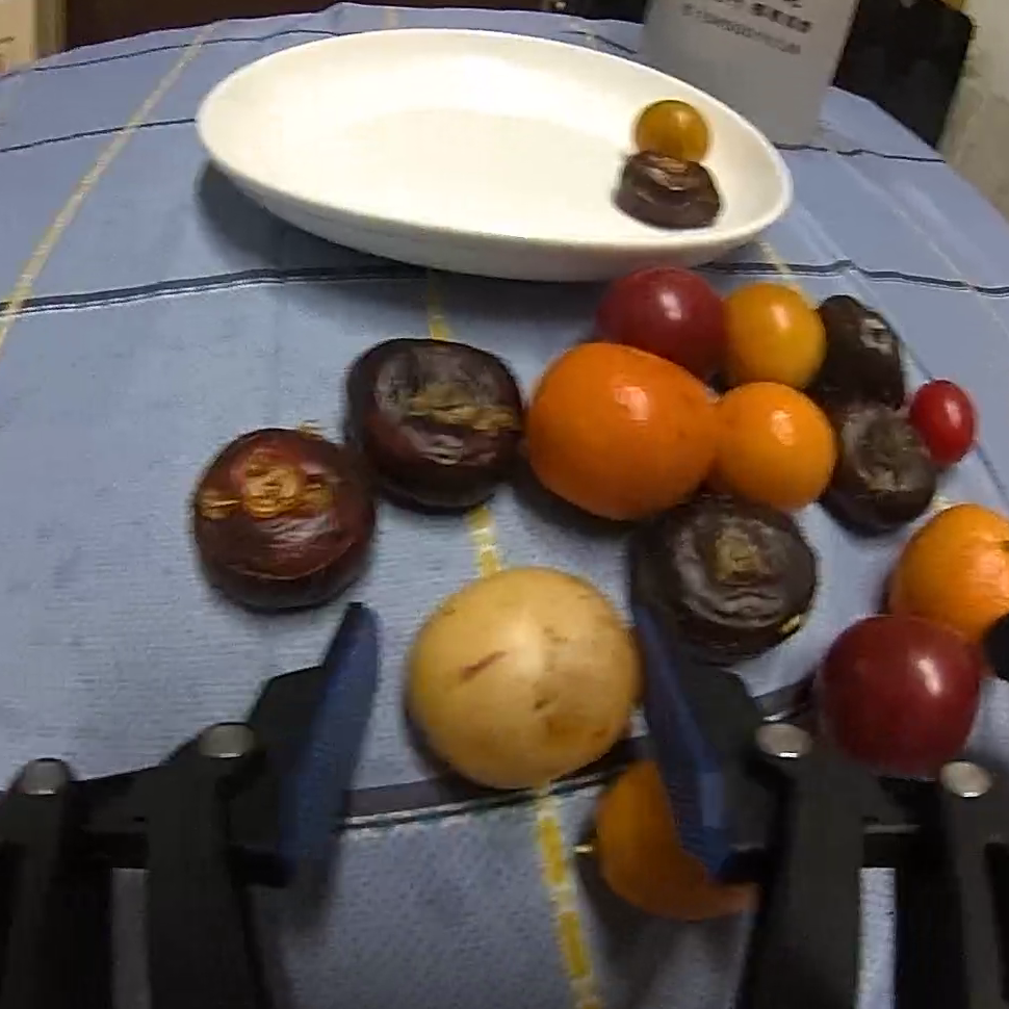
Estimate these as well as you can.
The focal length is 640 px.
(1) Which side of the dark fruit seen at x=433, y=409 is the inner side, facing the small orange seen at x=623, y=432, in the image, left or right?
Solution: Right.
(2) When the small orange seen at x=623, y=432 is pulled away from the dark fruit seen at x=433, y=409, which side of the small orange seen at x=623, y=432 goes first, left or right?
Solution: Right.
